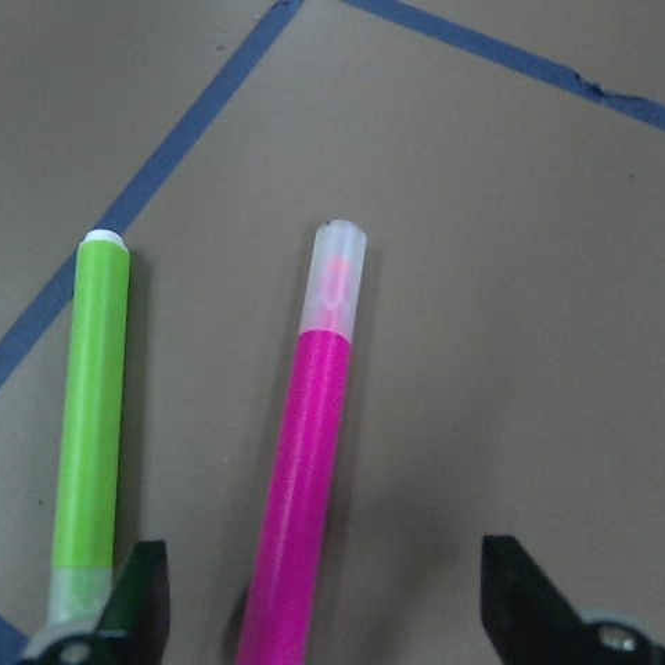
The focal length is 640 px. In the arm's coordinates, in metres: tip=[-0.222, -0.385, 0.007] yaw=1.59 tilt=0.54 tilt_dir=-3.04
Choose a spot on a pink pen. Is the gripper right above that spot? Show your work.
Pink pen: at (301, 498)
Where the gripper would land: (321, 566)
Offset right in the image ≈ -0.005 m
Offset up in the image ≈ 0.016 m
Image right, in the arm's axes = (cos(yaw), sin(yaw)) = (cos(1.59), sin(1.59)) = (-0.019, 1.000)
Image up, in the arm's axes = (-sin(yaw), cos(yaw)) = (-1.000, -0.019)
Move = offset right · image right + offset up · image up = -0.005 · (-0.019, 1.000) + 0.016 · (-1.000, -0.019) = (-0.016, -0.005) m
Target = tip + move = (-0.222, -0.385) + (-0.016, -0.005) = (-0.238, -0.390) m
Distance to move = √((-0.016)² + (-0.005)²) = 0.017 m
Lined up (within 0.02 m)? 0.017 < 0.02, so yes
